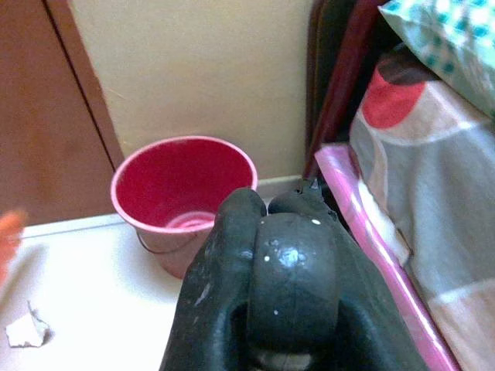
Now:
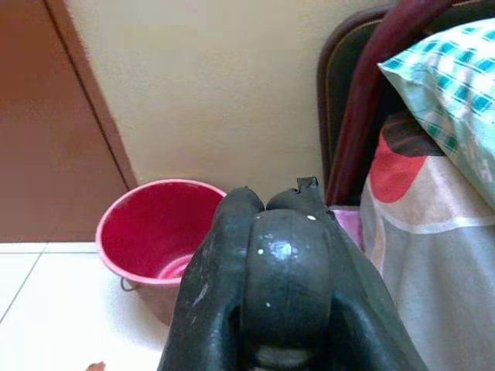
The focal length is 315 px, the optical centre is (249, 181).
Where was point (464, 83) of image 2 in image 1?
[462, 17]
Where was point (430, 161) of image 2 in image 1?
[429, 86]
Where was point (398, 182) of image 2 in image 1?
[399, 108]
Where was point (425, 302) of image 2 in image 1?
[435, 193]
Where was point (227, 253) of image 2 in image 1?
on the gripper
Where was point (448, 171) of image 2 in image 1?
[446, 91]
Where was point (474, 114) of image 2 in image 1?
[475, 39]
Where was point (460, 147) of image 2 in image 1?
[461, 68]
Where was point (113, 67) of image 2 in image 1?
[99, 21]
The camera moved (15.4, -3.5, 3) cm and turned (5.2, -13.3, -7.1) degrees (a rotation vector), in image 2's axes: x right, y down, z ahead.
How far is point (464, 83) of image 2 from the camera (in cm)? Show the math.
In image 1: (462, 17)
Lens distortion: small
Without the rotation = (462, 17) rotated by (-5.2, 13.3, 7.1) degrees = (600, 57)
Parallax in x = 600 - 464 = 136 px
Pixels from centre = 600 - 249 = 351 px
Depth = (focal length * move right - pixels from centre * move ahead) / parallax = (315 * 15.4 - 351 * 3) / 136 = (4851 - 1053) / 136 = 3798 / 136 = 27.9 cm
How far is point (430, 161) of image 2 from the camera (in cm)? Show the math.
In image 1: (429, 86)
Lens distortion: small
Without the rotation = (429, 86) rotated by (-5.2, 13.3, 7.1) degrees = (548, 133)
Parallax in x = 548 - 430 = 118 px
Pixels from centre = 548 - 249 = 299 px
Depth = (focal length * move right - pixels from centre * move ahead) / parallax = (315 * 15.4 - 299 * 3) / 118 = (4851 - 897) / 118 = 3954 / 118 = 33.5 cm
